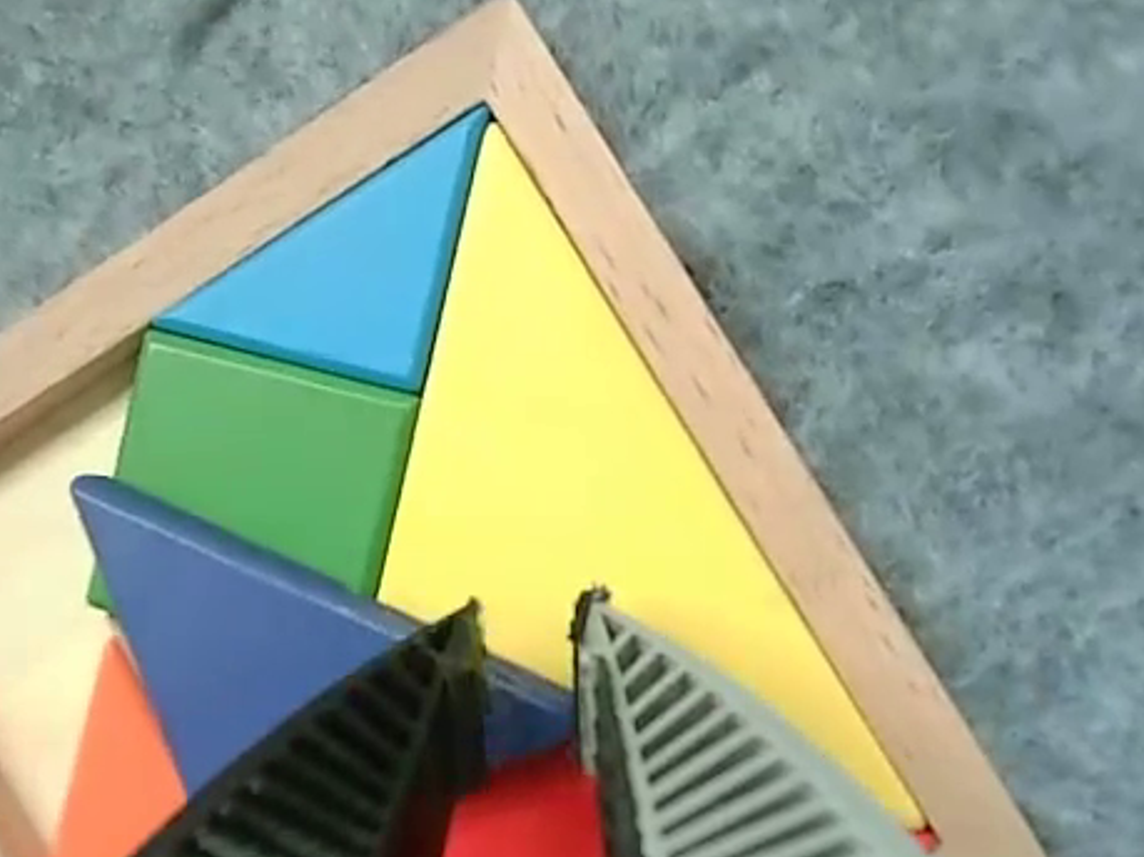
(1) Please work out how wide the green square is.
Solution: Roughly 0.021 meters
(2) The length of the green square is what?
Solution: Roughly 0.035 meters
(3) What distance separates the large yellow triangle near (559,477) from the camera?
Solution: Roughly 0.131 meters
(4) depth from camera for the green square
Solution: Roughly 0.134 meters
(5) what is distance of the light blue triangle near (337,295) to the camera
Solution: Roughly 0.133 meters
